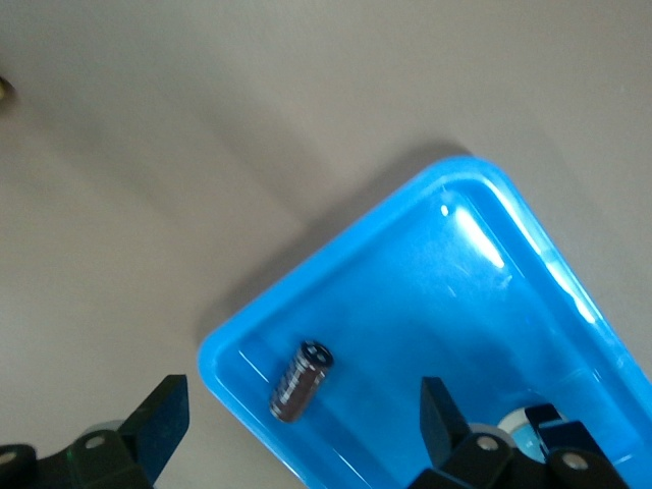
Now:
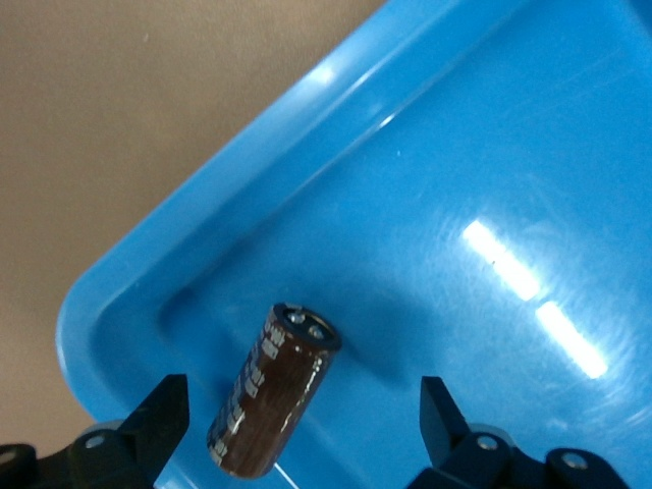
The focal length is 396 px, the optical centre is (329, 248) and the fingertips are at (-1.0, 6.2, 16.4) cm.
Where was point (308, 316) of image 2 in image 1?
[317, 347]
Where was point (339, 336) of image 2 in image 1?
[332, 357]
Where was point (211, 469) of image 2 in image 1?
[270, 418]
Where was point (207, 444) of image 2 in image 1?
[268, 407]
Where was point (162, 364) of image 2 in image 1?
[245, 370]
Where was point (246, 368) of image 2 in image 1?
[287, 374]
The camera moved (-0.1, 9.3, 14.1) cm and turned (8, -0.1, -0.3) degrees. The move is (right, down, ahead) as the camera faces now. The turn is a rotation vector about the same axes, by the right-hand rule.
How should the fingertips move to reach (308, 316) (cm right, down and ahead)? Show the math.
Match in image 1: (317, 347)
Lens distortion: small
Corrected for the turn = (317, 347) rotated by (-8, 0.1, 0.3) degrees = (316, 408)
Disparity in y = 408 - 316 = 92 px
Pixels from centre = 408 - 248 = 160 px
Depth = (focal length * move down - pixels from centre * move ahead) / disparity = (396 * 9.3 - 160 * 14.1) / 92 = (3682.8 - 2256) / 92 = 1426.8 / 92 = 15.5 cm
Right of the camera = (x - centre x) * depth / focal length = (308 - 329) * 15.5 / 396 = -0.8 cm
Down from the camera = (y - centre y) * depth / focal length = (316 - 248) * 15.5 / 396 = 2.7 cm
From the fingertips = (right, down, depth) - fingertips = (-0.8, 2.7, 15.5) - (-1.0, 6.2, 16.4) = (0.2, -3.5, -0.9) cm
Between the fingers? no
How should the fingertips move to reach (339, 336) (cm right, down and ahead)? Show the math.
Match in image 1: (332, 357)
Lens distortion: small
Corrected for the turn = (332, 357) rotated by (-8, 0.1, 0.3) degrees = (332, 419)
Disparity in y = 419 - 336 = 83 px
Pixels from centre = 419 - 248 = 171 px
Depth = (focal length * move down - pixels from centre * move ahead) / disparity = (396 * 9.3 - 171 * 14.1) / 83 = (3682.8 - 2411.1) / 83 = 1271.7 / 83 = 15.3 cm
Right of the camera = (x - centre x) * depth / focal length = (339 - 329) * 15.3 / 396 = 0.4 cm
Down from the camera = (y - centre y) * depth / focal length = (336 - 248) * 15.3 / 396 = 3.4 cm
From the fingertips = (right, down, depth) - fingertips = (0.4, 3.4, 15.3) - (-1.0, 6.2, 16.4) = (1.4, -2.8, -1.1) cm
Between the fingers? no
